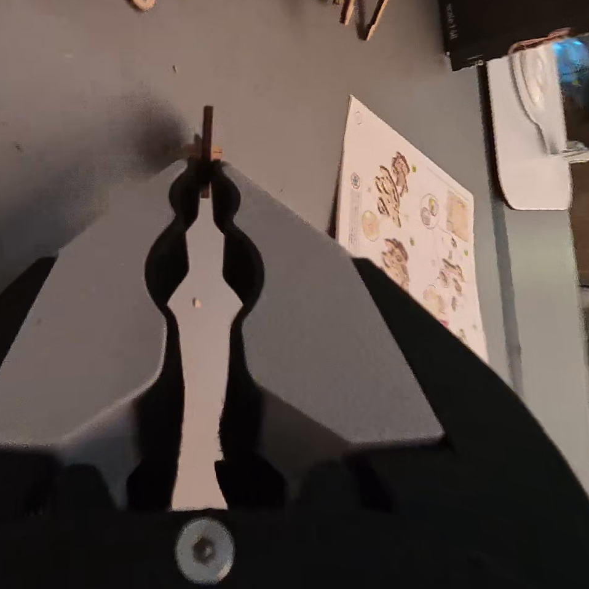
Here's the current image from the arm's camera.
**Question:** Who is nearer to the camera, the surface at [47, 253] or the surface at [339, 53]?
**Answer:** the surface at [47, 253]

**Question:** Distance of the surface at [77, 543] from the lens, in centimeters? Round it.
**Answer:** 5 cm

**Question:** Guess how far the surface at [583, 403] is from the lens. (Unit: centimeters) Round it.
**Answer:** 51 cm

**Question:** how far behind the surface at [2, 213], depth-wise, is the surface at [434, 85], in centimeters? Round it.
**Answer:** 19 cm

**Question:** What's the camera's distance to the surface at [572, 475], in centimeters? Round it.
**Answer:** 7 cm

